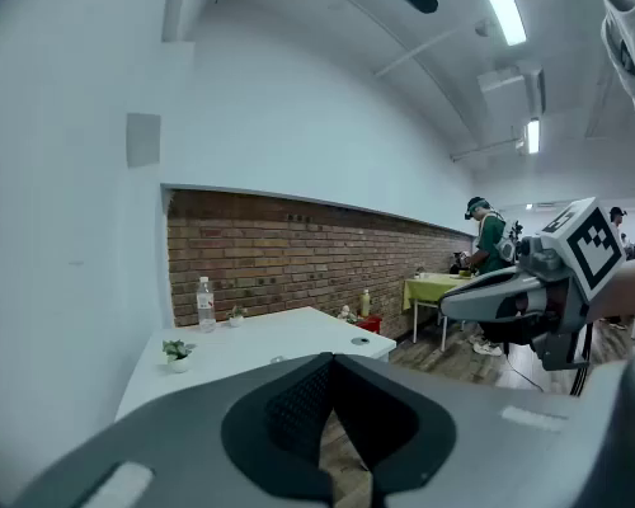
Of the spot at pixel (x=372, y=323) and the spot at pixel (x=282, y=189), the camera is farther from the spot at pixel (x=372, y=323).
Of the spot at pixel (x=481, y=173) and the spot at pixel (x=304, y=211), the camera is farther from the spot at pixel (x=481, y=173).
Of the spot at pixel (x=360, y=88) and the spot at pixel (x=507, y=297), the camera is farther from the spot at pixel (x=360, y=88).
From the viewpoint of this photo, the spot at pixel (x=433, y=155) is 8 ft away.
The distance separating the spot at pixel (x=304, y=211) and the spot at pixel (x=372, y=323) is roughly 3 ft.
